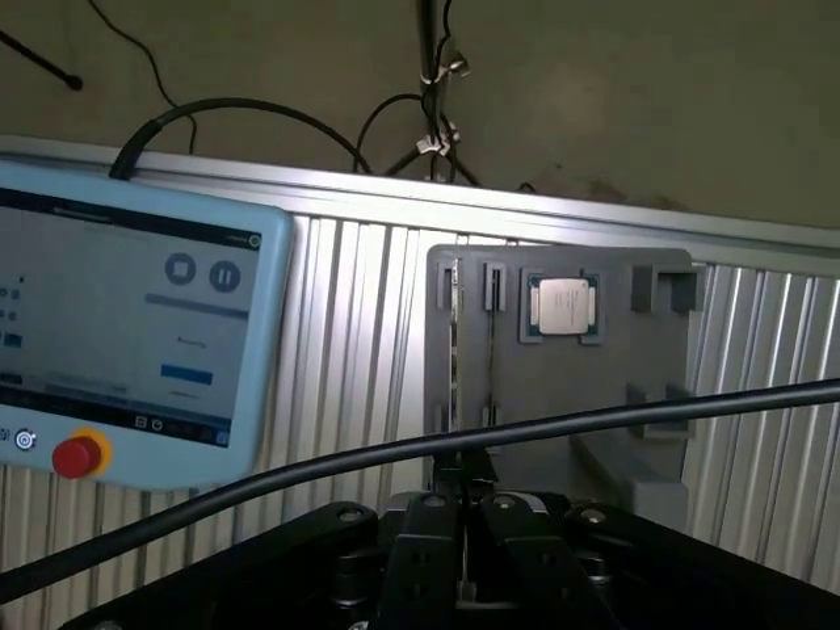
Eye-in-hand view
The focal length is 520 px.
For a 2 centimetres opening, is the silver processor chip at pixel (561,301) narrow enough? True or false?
false
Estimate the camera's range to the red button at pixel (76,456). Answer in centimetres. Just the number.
37.0
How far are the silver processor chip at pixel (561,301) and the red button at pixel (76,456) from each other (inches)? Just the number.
14.7
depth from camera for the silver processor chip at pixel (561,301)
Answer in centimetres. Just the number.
39.4
